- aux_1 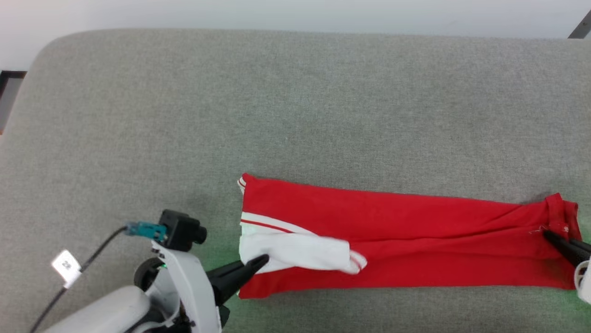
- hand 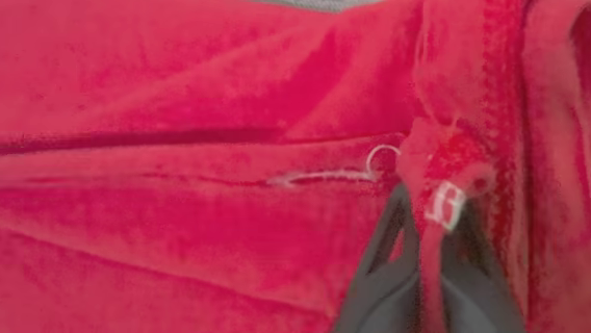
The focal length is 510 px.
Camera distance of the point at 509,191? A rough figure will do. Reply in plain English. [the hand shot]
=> I'd say 84 mm.
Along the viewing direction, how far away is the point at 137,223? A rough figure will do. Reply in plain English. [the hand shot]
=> Estimated at 141 mm.
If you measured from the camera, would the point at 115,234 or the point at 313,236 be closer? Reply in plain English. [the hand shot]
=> That would be the point at 313,236.
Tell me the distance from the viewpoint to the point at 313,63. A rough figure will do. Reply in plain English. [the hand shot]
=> Approximately 114 mm.
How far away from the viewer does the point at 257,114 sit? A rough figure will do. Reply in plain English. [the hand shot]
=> 124 mm.
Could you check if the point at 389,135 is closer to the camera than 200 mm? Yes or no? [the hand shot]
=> Yes.
